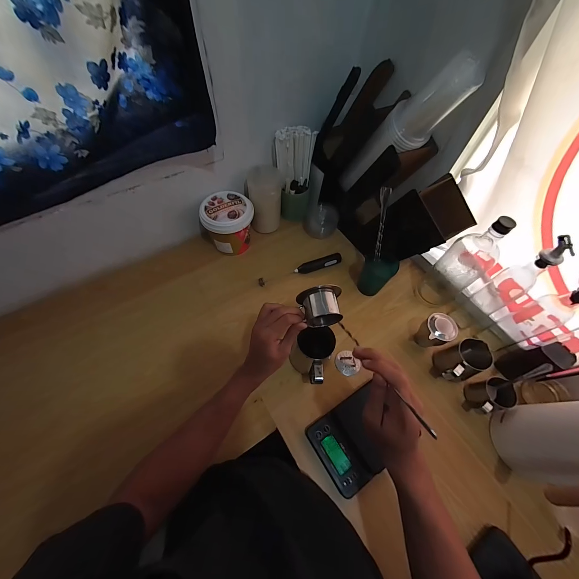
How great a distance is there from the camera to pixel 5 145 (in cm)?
38.2

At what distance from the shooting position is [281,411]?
528 mm

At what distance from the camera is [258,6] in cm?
46.4

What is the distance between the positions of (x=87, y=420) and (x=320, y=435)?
1.546 ft

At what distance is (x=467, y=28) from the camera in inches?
16.50

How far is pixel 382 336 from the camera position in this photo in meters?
0.62

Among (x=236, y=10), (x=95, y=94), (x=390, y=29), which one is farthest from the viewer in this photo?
(x=390, y=29)

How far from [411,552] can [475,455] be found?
28.5 cm

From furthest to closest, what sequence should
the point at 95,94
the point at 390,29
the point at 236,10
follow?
the point at 390,29
the point at 236,10
the point at 95,94

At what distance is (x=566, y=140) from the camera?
368 millimetres

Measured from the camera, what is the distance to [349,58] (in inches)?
22.98

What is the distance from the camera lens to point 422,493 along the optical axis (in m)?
0.30

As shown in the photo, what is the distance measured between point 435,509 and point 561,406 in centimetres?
30.8

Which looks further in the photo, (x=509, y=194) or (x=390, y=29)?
(x=390, y=29)

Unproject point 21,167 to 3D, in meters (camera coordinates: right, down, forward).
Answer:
(-0.425, -0.193, 0.404)

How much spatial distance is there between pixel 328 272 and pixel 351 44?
0.51 m

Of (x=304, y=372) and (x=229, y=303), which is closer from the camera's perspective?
(x=304, y=372)

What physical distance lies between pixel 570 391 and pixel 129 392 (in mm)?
921

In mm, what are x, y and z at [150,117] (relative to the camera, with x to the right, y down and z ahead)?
(-260, -322, 477)

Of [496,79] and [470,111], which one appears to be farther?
[470,111]

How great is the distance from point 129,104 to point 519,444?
941mm

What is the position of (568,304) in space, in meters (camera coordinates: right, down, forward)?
(0.490, 0.027, 0.447)

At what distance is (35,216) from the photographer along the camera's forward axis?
49.7cm
